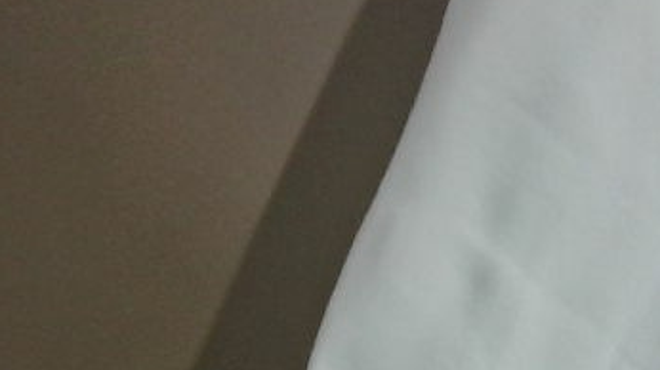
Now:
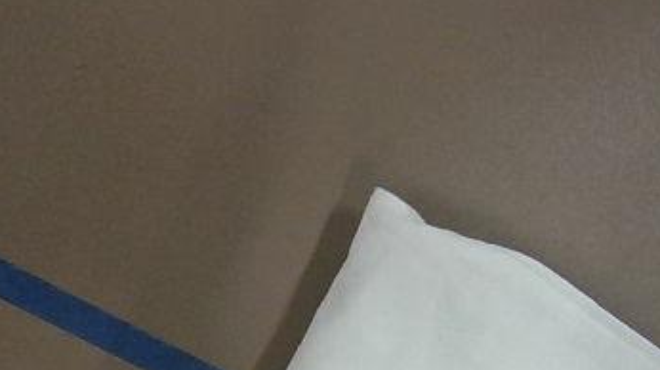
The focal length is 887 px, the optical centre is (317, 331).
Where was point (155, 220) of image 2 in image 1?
out of view
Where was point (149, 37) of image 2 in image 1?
out of view
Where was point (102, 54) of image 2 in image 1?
out of view
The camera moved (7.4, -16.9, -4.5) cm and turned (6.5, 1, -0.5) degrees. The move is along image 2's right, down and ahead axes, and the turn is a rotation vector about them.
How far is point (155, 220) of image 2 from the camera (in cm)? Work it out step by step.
In image 1: out of view, so can't triangulate
Estimated depth ≈ 25.5 cm
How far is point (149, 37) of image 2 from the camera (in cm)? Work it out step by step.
In image 1: out of view, so can't triangulate
Estimated depth ≈ 25.8 cm
